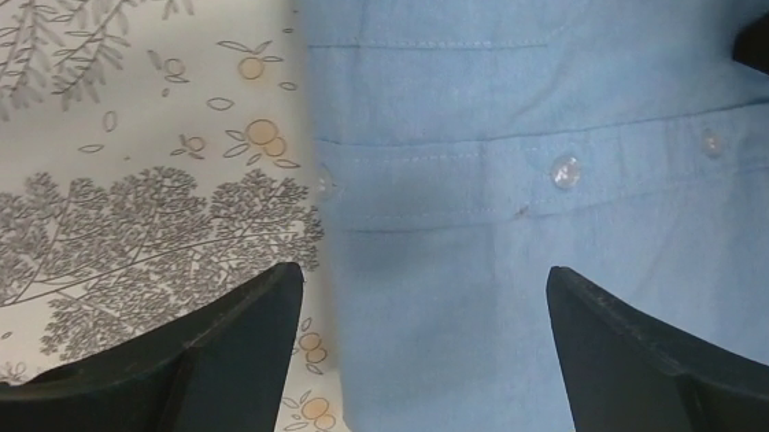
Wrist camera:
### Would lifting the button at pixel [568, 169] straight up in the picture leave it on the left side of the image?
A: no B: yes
A

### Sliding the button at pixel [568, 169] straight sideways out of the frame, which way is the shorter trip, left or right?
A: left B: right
B

